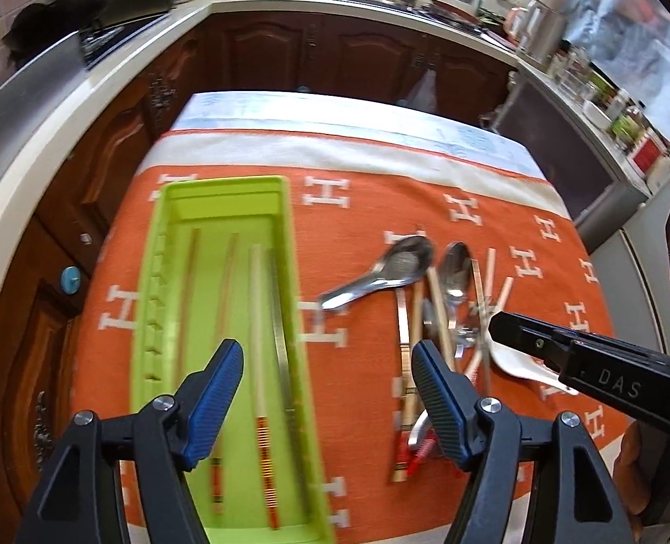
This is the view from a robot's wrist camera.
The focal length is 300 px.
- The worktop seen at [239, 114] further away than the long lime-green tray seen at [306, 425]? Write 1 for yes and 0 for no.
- 1
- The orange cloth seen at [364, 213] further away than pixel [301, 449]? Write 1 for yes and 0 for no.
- 1
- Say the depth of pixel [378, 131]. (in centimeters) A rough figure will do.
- 41 cm
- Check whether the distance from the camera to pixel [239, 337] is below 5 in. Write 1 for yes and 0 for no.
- 0
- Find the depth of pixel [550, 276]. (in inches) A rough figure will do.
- 13 in
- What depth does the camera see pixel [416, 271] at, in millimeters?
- 271 mm
